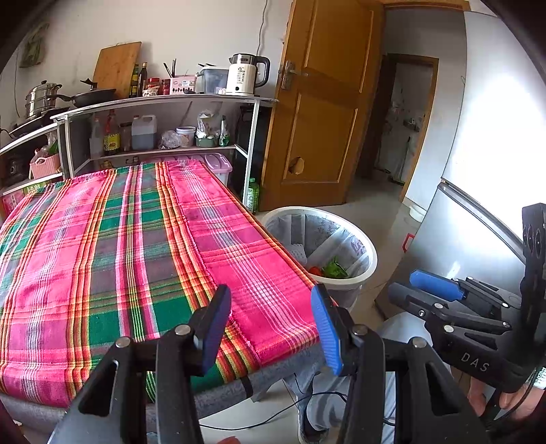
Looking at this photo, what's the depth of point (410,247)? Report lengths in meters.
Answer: 0.664 m
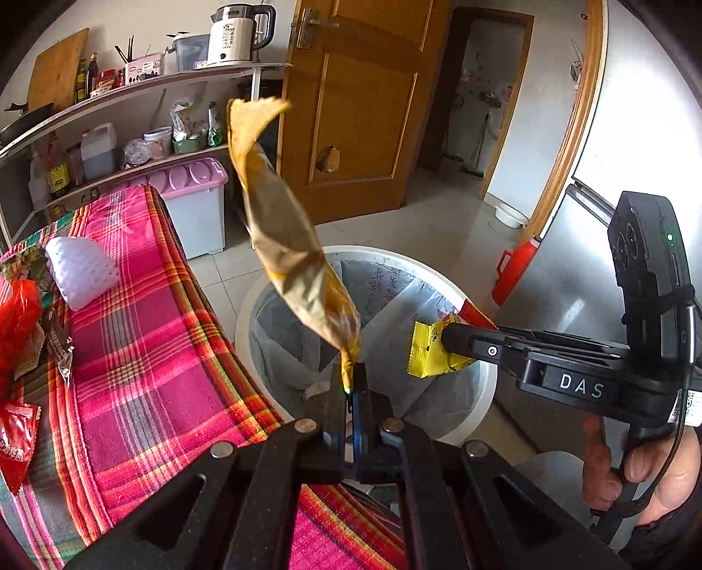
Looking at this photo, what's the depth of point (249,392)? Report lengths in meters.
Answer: 0.133 m
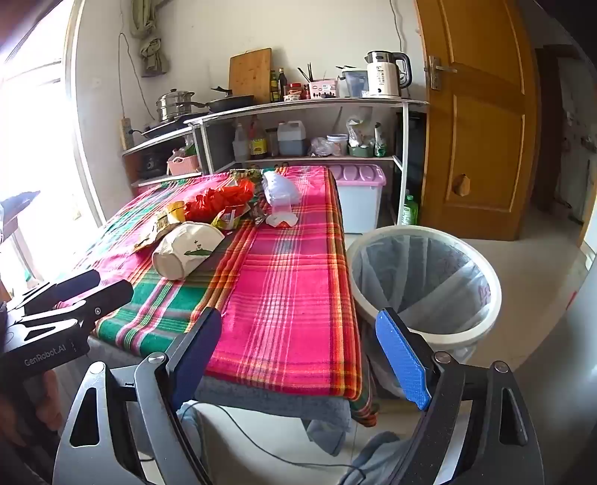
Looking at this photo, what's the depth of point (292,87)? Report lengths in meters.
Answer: 1.122 m
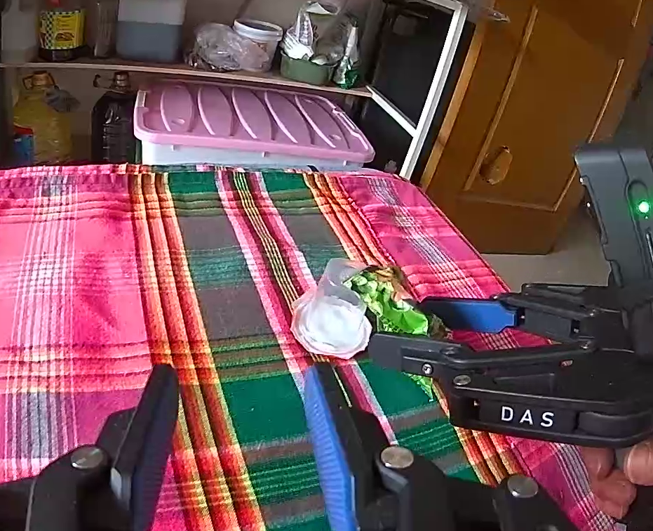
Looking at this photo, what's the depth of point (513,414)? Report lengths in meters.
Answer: 0.139 m
